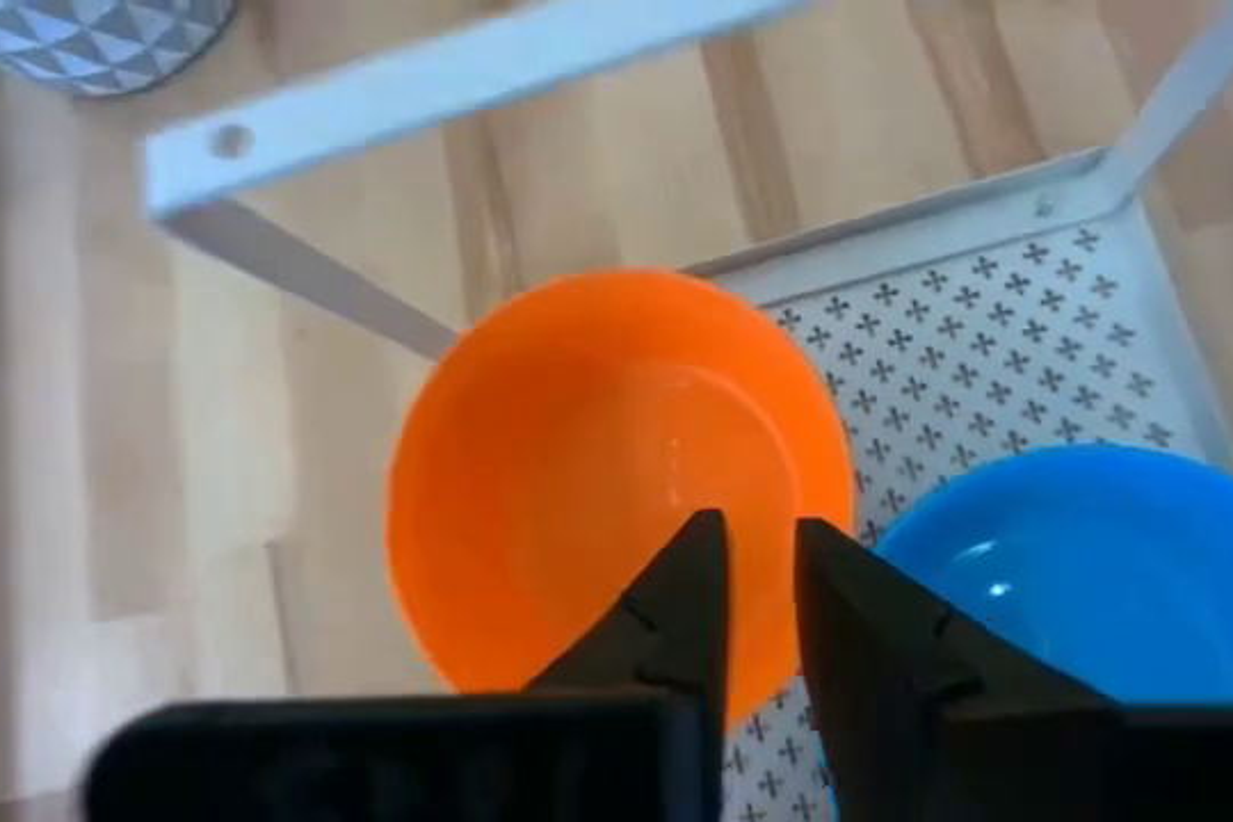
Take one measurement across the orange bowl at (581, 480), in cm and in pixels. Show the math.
Actual span ≈ 12.1 cm
Edges: (393, 456), (852, 523)
Apparent span = √((852 − 393)² + (523 − 456)²) = 464 px
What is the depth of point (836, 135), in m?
0.250
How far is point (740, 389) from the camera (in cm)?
22.6
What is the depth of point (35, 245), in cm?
30.0
